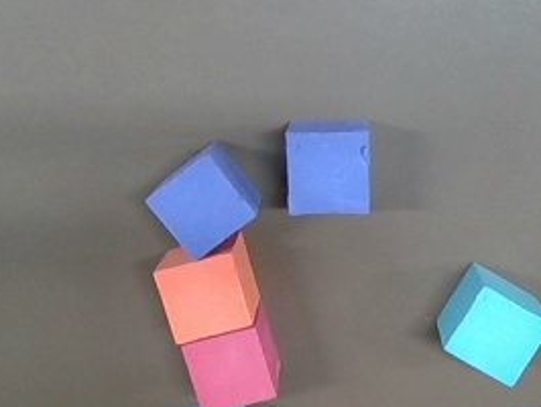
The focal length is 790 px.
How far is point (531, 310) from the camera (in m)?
0.585
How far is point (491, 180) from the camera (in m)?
0.624
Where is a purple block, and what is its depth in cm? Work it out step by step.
Location: (208, 198)
Opposite edges: (180, 169), (231, 235)
Span in the image = sqrt((231 - 180)^2 + (235 - 169)^2) = 83 px
Actual span ≈ 6.0 cm
Distance = focal length * actual span / span in the image = 790 * 6.0 / 83 = 57.1 cm
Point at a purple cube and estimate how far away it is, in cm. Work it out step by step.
Location: (330, 153)
Opposite edges: (287, 167), (369, 167)
Span in the image = 369 - 287 = 82 px
Actual span ≈ 5.8 cm
Distance = focal length * actual span / span in the image = 790 * 5.8 / 82 = 55.9 cm
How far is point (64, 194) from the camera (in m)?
0.636
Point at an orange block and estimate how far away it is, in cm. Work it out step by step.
Location: (208, 294)
Opposite edges: (199, 258), (220, 333)
Span in the image = sqrt((220 - 199)^2 + (333 - 258)^2) = 78 px
Actual span ≈ 5.9 cm
Distance = focal length * actual span / span in the image = 790 * 5.9 / 78 = 59.8 cm
